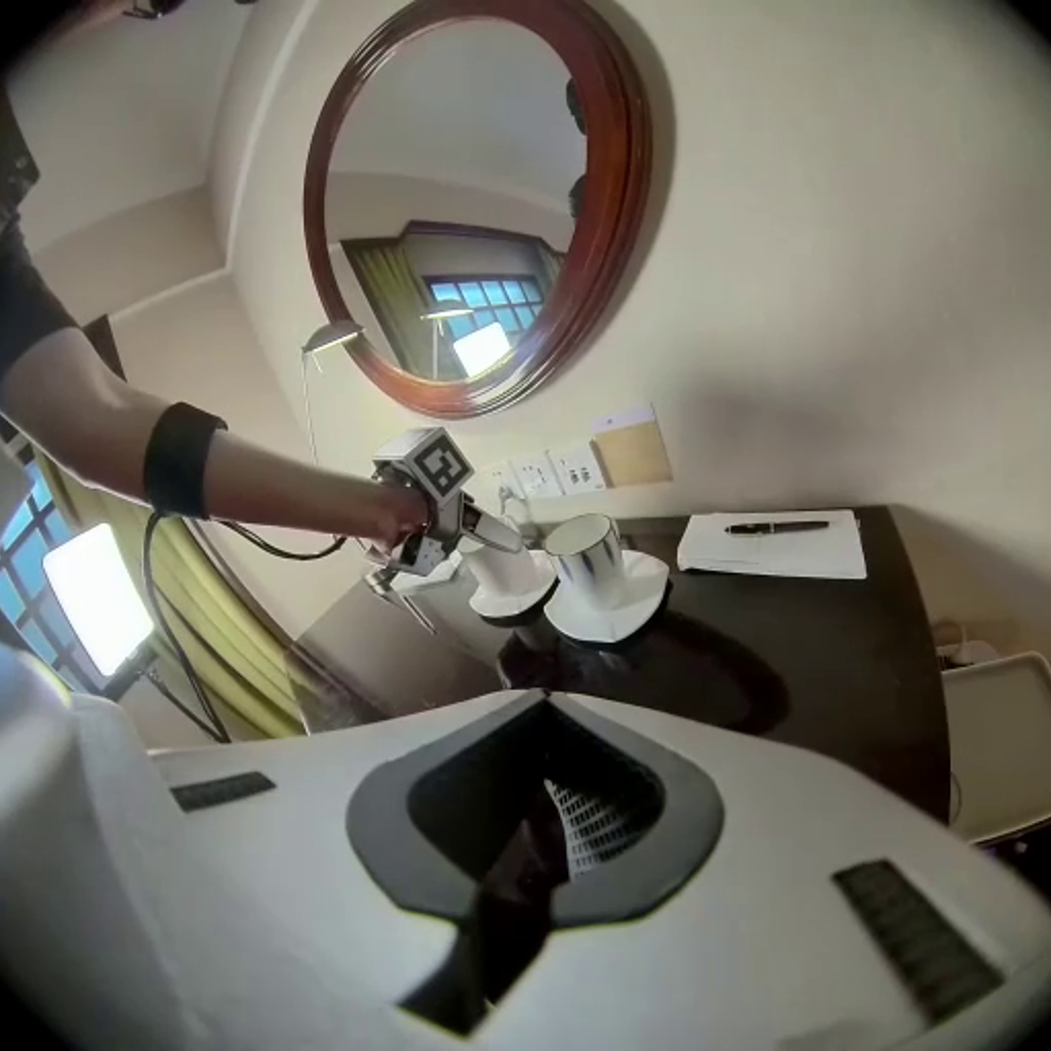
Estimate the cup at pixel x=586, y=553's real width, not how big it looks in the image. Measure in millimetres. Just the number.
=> 65
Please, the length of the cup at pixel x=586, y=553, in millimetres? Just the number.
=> 100
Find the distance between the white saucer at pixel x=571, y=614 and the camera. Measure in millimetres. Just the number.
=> 364
